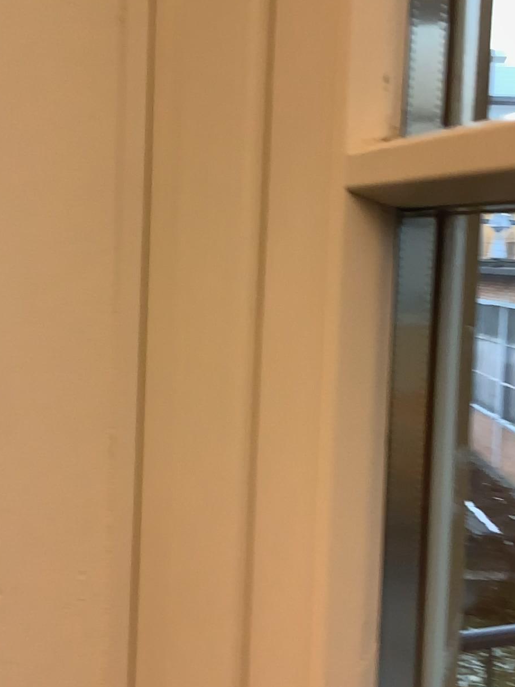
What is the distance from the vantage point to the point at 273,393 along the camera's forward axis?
0.47 metres

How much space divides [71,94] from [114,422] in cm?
23

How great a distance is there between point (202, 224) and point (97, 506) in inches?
8.7

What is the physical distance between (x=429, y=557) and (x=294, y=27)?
271 millimetres

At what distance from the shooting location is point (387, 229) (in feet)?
1.32

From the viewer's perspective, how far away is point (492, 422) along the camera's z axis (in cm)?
76

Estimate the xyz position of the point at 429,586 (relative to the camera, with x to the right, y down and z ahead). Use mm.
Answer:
(84, 118, 446)

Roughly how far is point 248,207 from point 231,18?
11 cm

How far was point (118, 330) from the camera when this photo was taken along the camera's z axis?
621mm

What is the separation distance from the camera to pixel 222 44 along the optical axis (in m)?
0.50

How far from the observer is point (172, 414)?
1.90 feet

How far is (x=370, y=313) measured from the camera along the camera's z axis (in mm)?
410

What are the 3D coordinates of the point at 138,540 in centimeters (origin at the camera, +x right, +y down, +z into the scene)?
(-8, 14, 63)

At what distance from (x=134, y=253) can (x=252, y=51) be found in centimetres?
19

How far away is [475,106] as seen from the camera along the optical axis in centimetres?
48

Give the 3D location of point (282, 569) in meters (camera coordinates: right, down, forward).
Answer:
(0.01, 0.11, 0.46)

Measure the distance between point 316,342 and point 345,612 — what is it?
0.41 feet

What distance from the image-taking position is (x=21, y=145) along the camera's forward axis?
1.90ft
